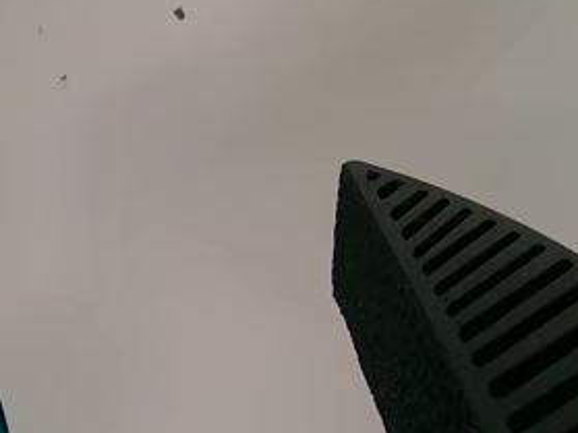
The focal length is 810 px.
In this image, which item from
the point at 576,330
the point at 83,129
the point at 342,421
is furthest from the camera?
the point at 83,129

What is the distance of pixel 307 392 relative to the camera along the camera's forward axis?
0.267m

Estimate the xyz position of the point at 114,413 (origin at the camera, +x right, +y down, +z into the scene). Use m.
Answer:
(-0.062, 0.070, 0.284)

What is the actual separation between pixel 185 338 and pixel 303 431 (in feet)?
0.172

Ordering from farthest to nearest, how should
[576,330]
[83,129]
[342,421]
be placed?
[83,129] → [342,421] → [576,330]

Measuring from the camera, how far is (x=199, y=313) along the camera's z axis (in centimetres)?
28.6

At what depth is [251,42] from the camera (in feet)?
1.035

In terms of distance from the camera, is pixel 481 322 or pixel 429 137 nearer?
pixel 481 322

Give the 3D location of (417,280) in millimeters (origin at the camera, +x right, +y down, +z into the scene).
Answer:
(16, 8, 105)

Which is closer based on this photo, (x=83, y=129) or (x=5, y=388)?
(x=5, y=388)

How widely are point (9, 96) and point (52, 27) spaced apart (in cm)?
3.7

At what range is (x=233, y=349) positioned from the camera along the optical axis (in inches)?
10.97

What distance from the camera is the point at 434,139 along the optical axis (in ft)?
0.920

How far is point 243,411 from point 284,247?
5.7 cm

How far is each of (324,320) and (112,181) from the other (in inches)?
4.06

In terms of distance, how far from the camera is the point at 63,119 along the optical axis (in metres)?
0.333

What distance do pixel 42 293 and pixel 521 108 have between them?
186 mm

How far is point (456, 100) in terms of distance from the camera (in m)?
0.283

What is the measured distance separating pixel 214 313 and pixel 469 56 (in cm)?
12.5

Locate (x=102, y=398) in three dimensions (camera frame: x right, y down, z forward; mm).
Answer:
(-67, 66, 287)

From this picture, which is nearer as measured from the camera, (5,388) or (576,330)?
(576,330)

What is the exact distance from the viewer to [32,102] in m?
0.341

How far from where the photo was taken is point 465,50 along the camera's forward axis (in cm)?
28.7
